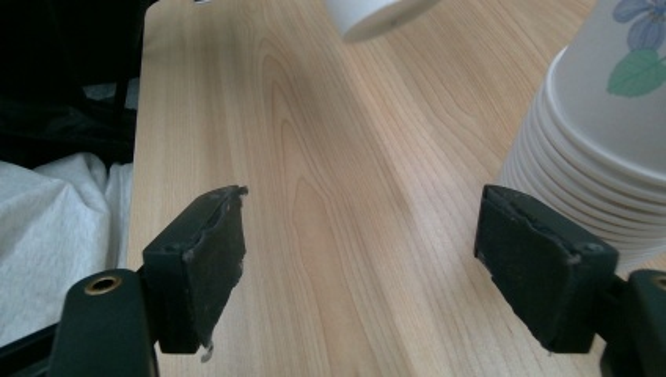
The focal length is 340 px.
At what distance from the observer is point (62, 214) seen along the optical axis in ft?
0.75

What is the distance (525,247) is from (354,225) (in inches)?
5.45

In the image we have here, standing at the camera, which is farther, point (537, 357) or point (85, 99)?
point (85, 99)

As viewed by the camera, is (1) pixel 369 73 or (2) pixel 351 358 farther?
(1) pixel 369 73

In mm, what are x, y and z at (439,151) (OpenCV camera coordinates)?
(72, -25, 232)

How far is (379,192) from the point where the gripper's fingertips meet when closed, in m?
0.11

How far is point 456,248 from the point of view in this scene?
19.5cm

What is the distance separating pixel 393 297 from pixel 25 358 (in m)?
0.16

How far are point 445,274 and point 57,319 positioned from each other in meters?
0.21

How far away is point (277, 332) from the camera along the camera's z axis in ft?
0.61

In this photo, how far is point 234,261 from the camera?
91mm

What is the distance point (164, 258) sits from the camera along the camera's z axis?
0.213 feet

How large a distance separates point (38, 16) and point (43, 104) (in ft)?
0.22

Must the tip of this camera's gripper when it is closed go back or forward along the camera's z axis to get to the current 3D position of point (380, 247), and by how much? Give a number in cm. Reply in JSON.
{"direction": "forward", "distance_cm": 8.9}

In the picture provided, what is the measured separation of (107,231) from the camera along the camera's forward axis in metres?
0.23

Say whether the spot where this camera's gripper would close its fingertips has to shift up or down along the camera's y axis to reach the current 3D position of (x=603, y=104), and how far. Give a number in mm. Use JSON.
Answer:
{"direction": "up", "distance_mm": 30}

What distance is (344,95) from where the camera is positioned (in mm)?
273

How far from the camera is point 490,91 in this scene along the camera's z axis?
25.3 cm

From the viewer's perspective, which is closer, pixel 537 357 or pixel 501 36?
pixel 537 357

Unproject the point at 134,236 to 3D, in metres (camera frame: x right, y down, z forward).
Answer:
(-0.135, 0.033, 0.231)

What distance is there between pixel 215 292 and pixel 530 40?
1.019 feet

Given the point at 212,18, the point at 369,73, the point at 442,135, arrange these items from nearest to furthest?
the point at 442,135
the point at 369,73
the point at 212,18

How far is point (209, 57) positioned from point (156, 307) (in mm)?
312

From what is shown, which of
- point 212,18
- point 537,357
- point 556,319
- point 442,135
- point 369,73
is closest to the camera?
point 556,319

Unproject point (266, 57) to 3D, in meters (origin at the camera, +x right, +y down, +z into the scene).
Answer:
(-0.061, -0.121, 0.314)

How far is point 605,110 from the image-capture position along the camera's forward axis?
96mm

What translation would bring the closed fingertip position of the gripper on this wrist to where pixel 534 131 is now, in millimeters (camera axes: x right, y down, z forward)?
(66, -28, 14)
